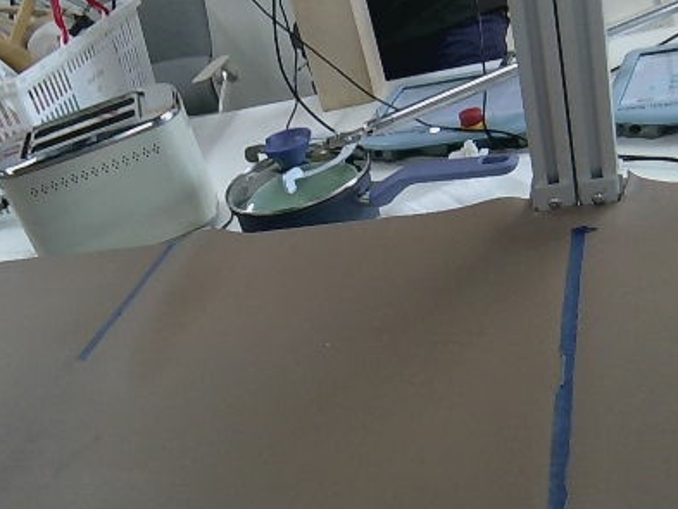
real distance the spot at pixel (9, 306) to the spot at pixel (107, 245) = 0.200 m
the spot at pixel (107, 245) compared to the spot at pixel (461, 232), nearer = the spot at pixel (461, 232)
camera-to-spot at pixel (37, 106) distance = 1.211 m
closer one (the spot at pixel (66, 473), the spot at pixel (244, 285)) = the spot at pixel (66, 473)
